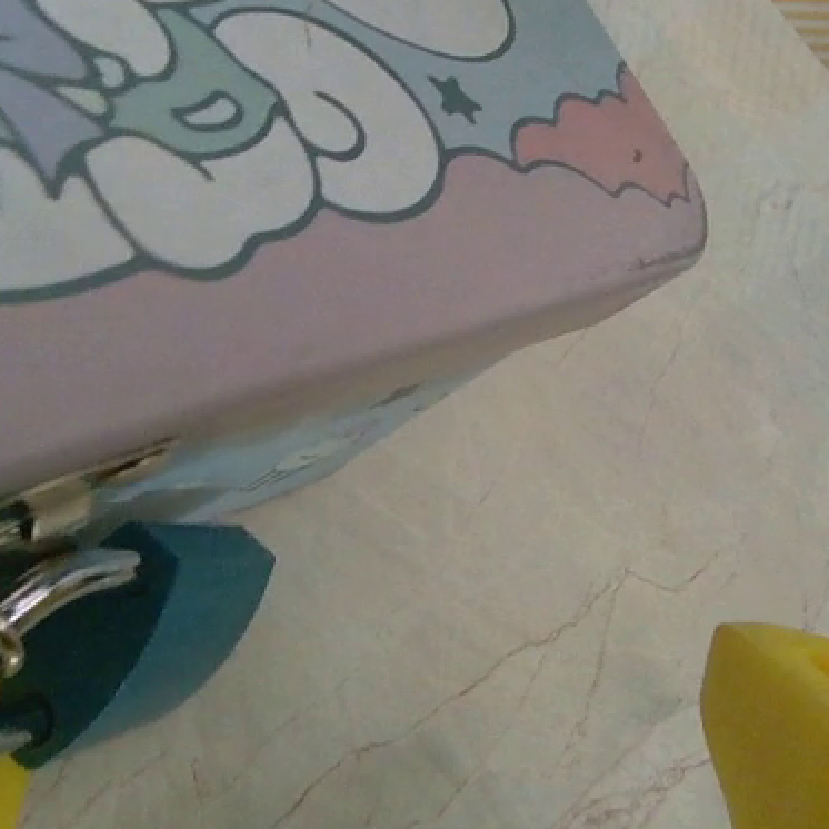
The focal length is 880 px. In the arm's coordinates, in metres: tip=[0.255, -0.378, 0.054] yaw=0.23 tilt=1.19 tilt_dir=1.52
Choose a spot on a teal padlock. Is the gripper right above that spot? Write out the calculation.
Teal padlock: at (145, 616)
Going straight down, the gripper lands at: (219, 738)
Offset right in the picture: about -0.028 m
Offset up in the picture: about -0.001 m
Picture right, in the arm's axes = (cos(yaw), sin(yaw)) = (cos(0.23), sin(0.23)) = (0.974, 0.228)
Picture up, in the arm's axes = (-sin(yaw), cos(yaw)) = (-0.228, 0.974)
Move = offset right * picture right + offset up * picture up = -0.028 * (0.974, 0.228) + (-0.001) * (-0.228, 0.974) = (-0.027, -0.007) m
New position = tip + move = (0.255, -0.378) + (-0.027, -0.007) = (0.228, -0.385) m
Distance to move = sqrt((-0.027)^2 + (-0.007)^2) = 0.028 m
Lined up (within 0.02 m)? 0.028 >= 0.02, so no
